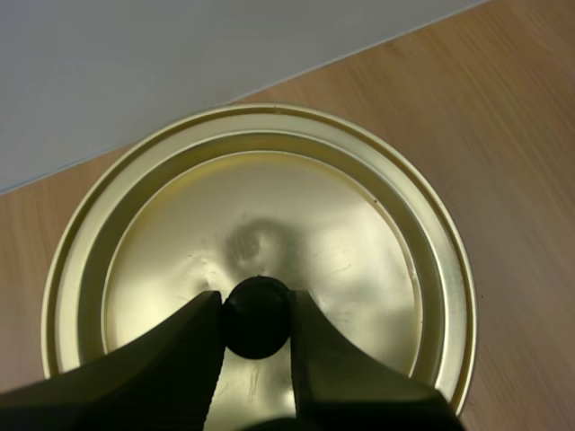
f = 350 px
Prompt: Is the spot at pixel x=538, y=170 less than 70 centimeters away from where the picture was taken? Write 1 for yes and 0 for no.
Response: 1

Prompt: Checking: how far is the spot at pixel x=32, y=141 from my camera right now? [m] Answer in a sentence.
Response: From the lens, the spot at pixel x=32, y=141 is about 0.296 meters away.

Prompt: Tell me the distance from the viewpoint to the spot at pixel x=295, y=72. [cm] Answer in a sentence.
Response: From the lens, the spot at pixel x=295, y=72 is about 34.7 centimeters away.

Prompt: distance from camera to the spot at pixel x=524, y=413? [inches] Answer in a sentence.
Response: The range from the camera to the spot at pixel x=524, y=413 is 10.2 inches.

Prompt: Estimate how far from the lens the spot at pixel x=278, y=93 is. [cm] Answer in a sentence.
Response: Relative to the camera, the spot at pixel x=278, y=93 sits at a depth of 34.9 centimeters.

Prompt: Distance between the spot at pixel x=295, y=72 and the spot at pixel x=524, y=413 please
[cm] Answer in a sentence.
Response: In the real scene, the spot at pixel x=295, y=72 and the spot at pixel x=524, y=413 are separated by 34.9 centimeters, point to point.

